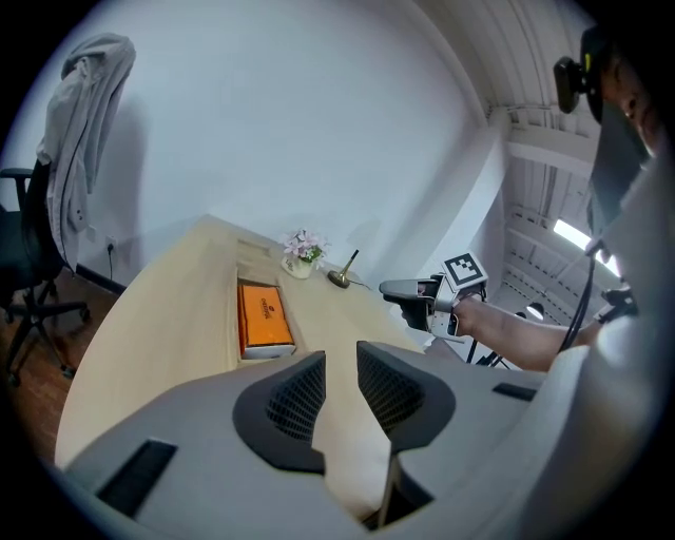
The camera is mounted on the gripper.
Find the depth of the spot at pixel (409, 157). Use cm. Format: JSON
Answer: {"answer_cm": 86.7}
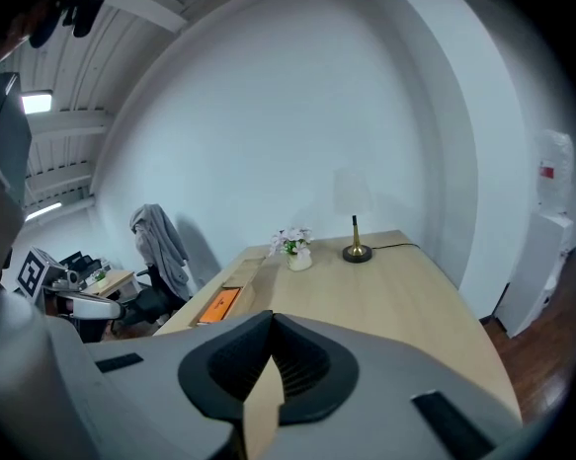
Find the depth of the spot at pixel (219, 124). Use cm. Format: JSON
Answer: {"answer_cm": 80.5}
